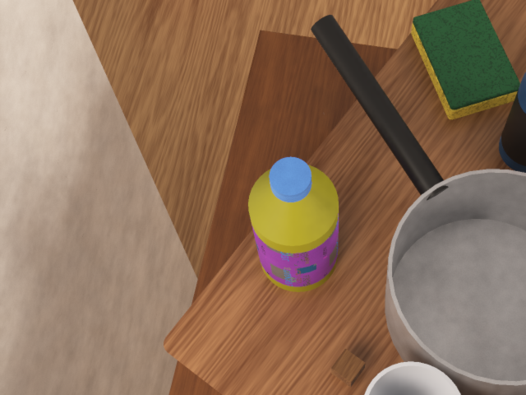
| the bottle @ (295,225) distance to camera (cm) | 65.7 |
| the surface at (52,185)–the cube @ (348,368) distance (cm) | 40.3 |
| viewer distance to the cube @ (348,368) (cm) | 72.3 |
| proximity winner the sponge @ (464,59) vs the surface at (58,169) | sponge @ (464,59) |
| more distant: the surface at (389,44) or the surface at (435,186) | surface at (389,44) |
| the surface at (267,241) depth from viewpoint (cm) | 67.8 |
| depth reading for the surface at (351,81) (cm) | 72.5 |
